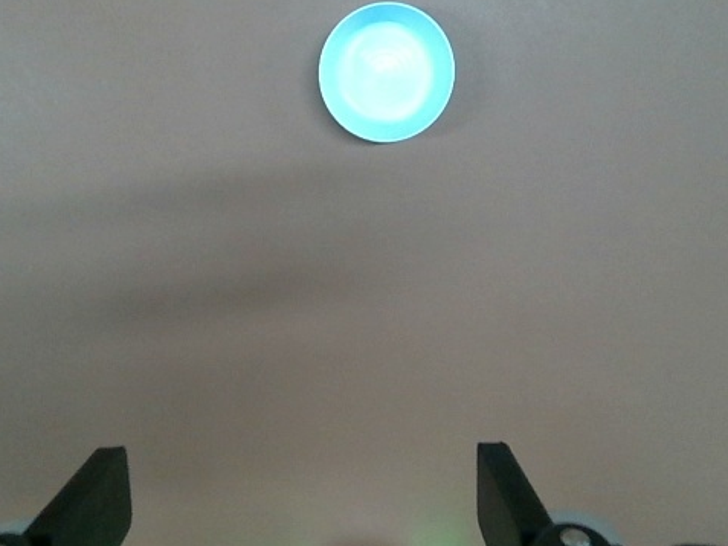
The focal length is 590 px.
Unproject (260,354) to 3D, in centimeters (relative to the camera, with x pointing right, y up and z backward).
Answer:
(-11.3, -8.8, -64.2)

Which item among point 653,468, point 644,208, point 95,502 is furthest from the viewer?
point 653,468

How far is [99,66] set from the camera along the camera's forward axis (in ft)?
1.796

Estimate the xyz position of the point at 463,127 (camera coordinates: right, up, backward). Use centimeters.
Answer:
(9.5, 14.1, -56.7)

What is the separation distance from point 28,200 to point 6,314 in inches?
5.31

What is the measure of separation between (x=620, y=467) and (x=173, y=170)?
1.922 ft

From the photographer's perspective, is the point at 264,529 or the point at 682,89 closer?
the point at 682,89

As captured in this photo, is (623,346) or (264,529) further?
(264,529)

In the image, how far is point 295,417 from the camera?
2.185 ft

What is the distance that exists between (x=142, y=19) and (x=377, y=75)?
0.748 feet

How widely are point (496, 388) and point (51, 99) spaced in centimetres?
54.7

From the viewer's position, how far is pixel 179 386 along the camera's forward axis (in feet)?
2.151

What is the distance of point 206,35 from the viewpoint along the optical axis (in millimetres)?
539

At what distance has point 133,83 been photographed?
0.552 m

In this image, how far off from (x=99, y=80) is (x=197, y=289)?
22.9cm

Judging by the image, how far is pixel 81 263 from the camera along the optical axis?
0.611 meters

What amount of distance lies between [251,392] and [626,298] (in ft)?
1.349

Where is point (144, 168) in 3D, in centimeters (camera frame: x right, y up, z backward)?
(-22.1, 10.5, -57.9)

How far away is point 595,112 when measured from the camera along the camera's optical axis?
0.561m

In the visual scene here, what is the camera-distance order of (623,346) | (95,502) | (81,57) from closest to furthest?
(95,502) < (81,57) < (623,346)

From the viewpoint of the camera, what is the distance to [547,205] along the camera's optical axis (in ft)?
1.932

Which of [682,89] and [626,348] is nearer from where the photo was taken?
[682,89]

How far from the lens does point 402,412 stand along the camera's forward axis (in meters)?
0.663
